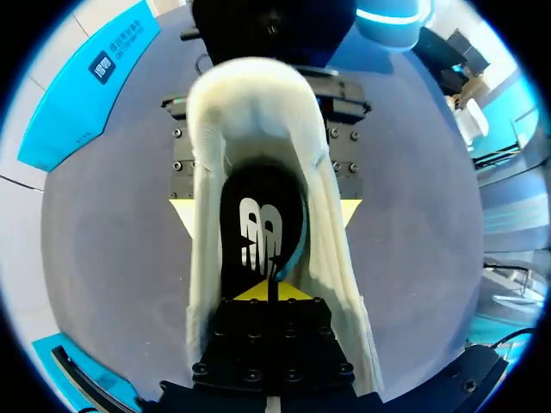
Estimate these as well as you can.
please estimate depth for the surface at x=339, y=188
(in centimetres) 9.6
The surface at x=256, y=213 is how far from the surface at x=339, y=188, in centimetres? 4.9
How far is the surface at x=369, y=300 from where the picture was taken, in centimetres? 14.7
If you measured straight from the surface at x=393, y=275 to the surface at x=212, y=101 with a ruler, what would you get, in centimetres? 20.1
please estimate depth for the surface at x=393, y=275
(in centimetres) 15.0
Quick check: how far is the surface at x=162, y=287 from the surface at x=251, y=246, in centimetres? 12.1
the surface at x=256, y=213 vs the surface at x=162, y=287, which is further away surface at x=162, y=287
